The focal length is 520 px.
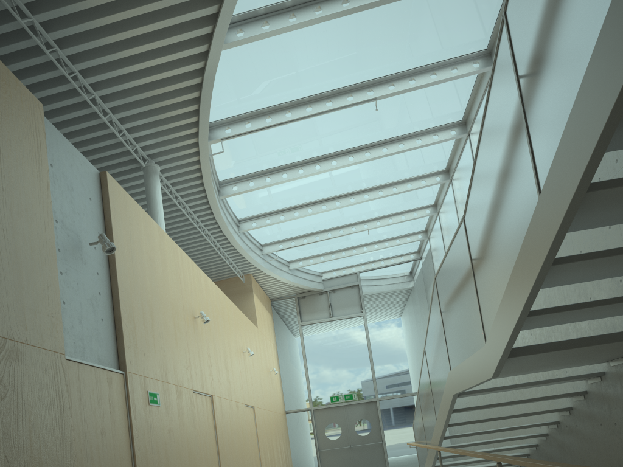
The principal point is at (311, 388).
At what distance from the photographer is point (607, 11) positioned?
1681mm

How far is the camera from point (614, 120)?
70.0 inches

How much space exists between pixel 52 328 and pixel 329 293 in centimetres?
1256

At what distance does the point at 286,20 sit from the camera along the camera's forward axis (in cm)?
571

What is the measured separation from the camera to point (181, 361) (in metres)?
6.67

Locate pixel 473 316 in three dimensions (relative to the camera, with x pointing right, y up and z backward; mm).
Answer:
(1275, 564, -4065)

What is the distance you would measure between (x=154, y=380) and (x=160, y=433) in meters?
0.59

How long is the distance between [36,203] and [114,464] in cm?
219

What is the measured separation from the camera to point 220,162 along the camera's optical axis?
850 centimetres

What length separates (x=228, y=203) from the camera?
10.0m

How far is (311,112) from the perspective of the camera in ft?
24.3

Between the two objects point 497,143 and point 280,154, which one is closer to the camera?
point 497,143

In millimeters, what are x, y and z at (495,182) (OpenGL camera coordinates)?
(1096, 1224, -3079)

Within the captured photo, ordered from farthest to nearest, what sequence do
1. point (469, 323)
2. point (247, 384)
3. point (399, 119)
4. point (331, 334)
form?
1. point (331, 334)
2. point (247, 384)
3. point (399, 119)
4. point (469, 323)

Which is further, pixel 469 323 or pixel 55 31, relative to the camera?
pixel 55 31

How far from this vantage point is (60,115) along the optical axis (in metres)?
5.91

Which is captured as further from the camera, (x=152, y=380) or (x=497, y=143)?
(x=152, y=380)

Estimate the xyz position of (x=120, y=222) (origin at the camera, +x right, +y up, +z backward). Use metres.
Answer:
(-1.99, 1.73, -5.39)

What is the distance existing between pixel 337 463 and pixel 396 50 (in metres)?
10.9

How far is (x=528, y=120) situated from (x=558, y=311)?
1115 millimetres

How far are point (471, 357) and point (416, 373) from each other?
11248mm

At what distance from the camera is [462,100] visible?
824 cm

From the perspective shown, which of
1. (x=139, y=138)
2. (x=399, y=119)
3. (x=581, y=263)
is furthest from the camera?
(x=399, y=119)
